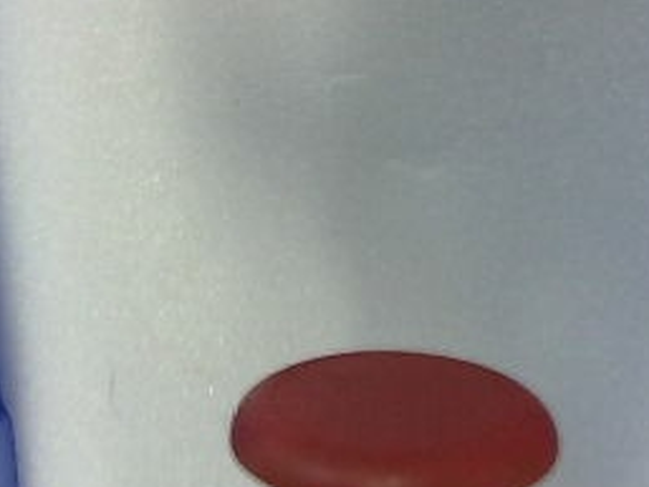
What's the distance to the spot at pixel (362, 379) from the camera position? 164 mm
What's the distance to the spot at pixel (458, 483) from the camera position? 142 mm
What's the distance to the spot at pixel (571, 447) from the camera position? 265 mm
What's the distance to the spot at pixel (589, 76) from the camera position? 243 mm
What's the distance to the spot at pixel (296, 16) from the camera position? 239 mm
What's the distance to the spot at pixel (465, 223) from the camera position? 250 mm
